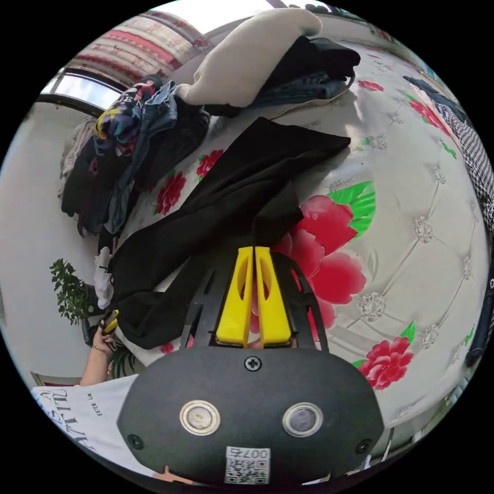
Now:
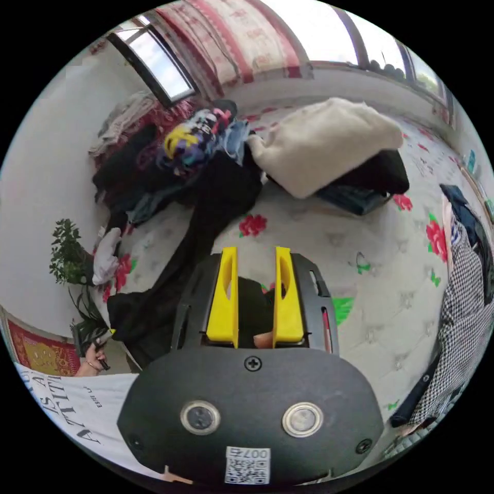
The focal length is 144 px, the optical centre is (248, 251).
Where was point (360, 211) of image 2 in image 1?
[323, 93]
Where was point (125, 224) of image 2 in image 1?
[111, 240]
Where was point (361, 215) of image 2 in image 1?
[327, 98]
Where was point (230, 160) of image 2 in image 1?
[162, 113]
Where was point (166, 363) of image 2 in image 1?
on the gripper
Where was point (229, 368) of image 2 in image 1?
on the gripper
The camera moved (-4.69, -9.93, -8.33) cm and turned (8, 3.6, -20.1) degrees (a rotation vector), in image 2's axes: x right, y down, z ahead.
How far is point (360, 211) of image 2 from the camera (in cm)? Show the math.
Same point in image 1: (323, 93)
Lens distortion: too large to triangulate
Depth by eye ≈ 25.9 cm
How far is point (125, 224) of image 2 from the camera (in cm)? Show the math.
Same point in image 1: (111, 240)
Lens distortion: too large to triangulate
Depth by eye ≈ 66.5 cm
